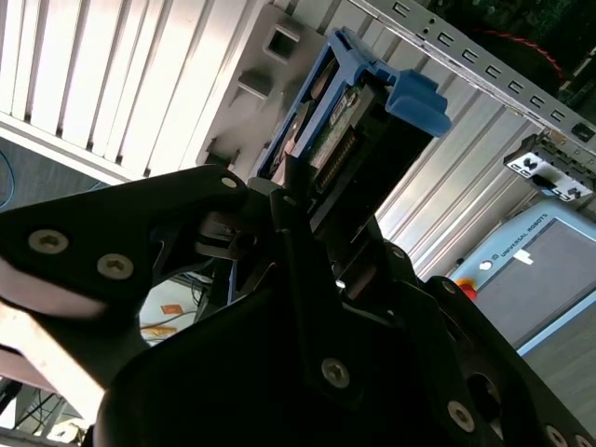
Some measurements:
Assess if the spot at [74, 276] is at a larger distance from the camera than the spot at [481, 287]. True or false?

false

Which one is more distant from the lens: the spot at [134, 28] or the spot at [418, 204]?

the spot at [418, 204]

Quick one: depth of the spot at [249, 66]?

0.42 m, roughly.

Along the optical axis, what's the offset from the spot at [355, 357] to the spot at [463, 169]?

It's 0.42 m deeper.

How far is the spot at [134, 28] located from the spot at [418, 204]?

About 0.42 m apart.

